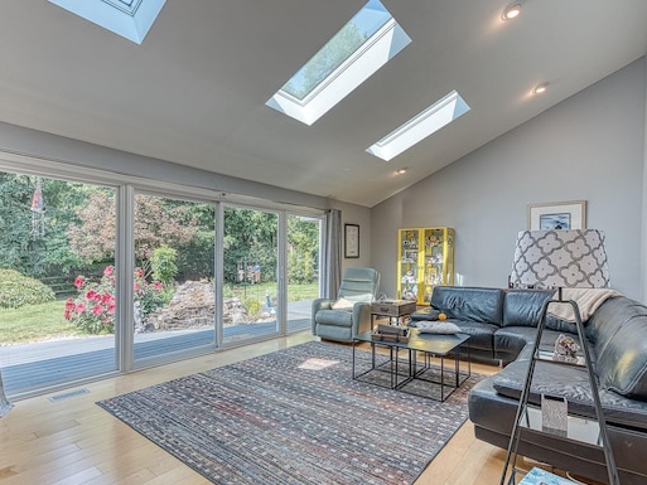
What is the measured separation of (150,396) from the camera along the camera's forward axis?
296 centimetres

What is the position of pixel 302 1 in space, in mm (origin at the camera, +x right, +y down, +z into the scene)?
(-147, -1599, 2494)

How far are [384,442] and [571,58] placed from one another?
176 inches

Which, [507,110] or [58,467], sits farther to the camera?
[507,110]

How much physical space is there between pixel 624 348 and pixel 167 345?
13.3 ft

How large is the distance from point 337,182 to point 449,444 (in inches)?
158

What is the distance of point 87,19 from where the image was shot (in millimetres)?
2262

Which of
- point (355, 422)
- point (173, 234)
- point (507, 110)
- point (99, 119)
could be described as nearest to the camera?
point (355, 422)

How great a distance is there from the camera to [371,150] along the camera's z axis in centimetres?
499

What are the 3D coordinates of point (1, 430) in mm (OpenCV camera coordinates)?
(-2217, 1296, 2383)

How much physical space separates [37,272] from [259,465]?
2.62 metres

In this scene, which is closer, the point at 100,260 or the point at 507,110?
the point at 100,260

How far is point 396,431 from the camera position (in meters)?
2.40

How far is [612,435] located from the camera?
1.69 metres

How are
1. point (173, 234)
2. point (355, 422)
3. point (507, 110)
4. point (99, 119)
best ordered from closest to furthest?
point (355, 422) < point (99, 119) < point (173, 234) < point (507, 110)

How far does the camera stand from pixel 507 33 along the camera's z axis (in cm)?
340

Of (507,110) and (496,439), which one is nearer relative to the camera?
(496,439)

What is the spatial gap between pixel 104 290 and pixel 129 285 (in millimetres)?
226

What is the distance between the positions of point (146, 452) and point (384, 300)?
3.49 metres

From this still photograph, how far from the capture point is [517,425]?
1595mm

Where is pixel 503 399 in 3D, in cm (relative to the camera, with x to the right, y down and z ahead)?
(103, 91, 206)

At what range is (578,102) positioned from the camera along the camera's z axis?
16.6 feet

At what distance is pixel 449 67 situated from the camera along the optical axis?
3.61 metres
